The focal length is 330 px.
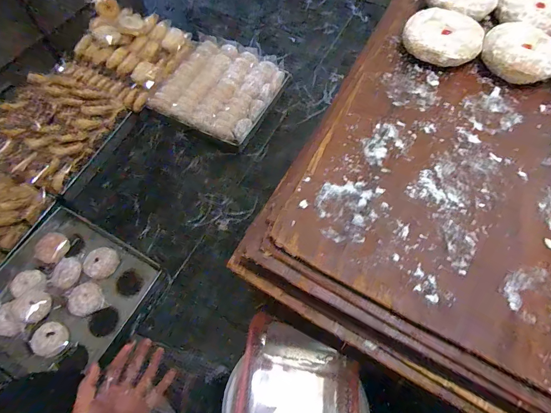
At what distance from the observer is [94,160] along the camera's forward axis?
1131 millimetres

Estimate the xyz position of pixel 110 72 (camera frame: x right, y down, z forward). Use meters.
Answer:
(-0.635, -0.514, 1.233)

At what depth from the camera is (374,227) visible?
31.7 centimetres

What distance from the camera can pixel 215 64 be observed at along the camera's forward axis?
128.5cm

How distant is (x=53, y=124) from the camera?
1.037m

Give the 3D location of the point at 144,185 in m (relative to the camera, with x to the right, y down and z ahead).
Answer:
(-0.461, -0.073, 1.132)

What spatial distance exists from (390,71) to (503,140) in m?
0.149

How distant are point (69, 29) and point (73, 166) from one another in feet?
2.126

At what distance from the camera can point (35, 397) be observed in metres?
0.833

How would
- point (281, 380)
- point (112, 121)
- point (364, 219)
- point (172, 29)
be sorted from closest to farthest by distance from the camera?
point (364, 219) < point (281, 380) < point (112, 121) < point (172, 29)

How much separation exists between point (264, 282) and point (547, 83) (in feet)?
1.327

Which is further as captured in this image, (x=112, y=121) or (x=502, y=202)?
(x=112, y=121)

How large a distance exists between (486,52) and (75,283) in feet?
3.579

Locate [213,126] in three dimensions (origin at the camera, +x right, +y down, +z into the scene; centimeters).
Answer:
(-22.0, -28.4, 115.0)

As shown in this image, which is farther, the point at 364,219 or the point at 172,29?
the point at 172,29

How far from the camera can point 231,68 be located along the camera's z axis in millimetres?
1266

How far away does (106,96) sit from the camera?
3.861ft

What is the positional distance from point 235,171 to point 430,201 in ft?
2.907

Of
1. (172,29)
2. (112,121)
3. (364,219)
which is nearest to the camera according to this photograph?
(364,219)

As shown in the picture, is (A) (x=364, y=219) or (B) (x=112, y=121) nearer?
(A) (x=364, y=219)

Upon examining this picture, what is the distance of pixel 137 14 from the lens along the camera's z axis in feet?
4.099

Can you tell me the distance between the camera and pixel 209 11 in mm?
1592

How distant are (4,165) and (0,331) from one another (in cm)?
51.3
